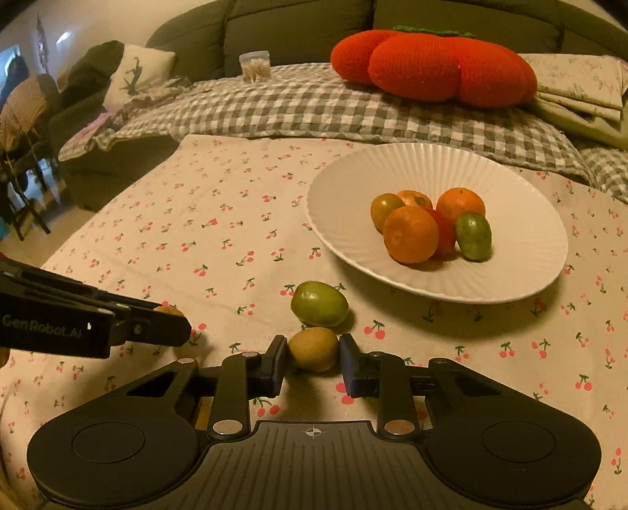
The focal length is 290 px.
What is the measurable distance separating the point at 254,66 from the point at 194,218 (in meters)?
0.49

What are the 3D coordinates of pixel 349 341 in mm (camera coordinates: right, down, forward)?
(15, 31, 125)

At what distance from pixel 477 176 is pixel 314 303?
0.21 meters

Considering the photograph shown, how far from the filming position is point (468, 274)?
0.18 m

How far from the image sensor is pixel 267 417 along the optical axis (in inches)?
5.68

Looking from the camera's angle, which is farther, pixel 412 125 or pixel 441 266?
pixel 412 125

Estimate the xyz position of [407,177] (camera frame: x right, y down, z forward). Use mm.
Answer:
(90, -93, 267)

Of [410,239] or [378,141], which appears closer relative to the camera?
[410,239]

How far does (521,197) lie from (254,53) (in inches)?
24.44

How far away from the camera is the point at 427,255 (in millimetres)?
170

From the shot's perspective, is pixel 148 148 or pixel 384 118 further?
pixel 148 148

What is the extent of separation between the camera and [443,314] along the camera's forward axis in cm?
17.8

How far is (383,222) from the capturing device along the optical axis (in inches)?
8.25

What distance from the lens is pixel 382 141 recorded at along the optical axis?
35.7cm

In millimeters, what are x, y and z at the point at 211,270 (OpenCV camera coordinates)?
(-87, -1, 234)

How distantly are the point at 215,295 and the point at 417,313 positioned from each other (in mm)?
147

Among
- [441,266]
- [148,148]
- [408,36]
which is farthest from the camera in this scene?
[148,148]

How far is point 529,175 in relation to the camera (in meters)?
0.28

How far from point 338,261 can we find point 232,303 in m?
0.09

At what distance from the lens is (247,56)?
0.53 metres

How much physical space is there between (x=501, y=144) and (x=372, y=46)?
0.752 ft

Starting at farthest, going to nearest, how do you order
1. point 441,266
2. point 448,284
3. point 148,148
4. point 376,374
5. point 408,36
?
point 148,148 → point 408,36 → point 441,266 → point 448,284 → point 376,374

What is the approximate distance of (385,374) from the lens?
84 millimetres
